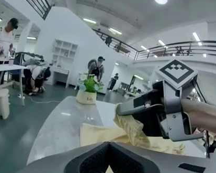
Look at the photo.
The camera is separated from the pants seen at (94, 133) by 22.6cm.
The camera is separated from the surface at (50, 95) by 202.7cm.
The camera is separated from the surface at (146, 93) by 15.7cm.
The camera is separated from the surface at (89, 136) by 20.8cm.
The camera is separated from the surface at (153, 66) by 397.4cm.
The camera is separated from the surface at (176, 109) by 11.3cm.
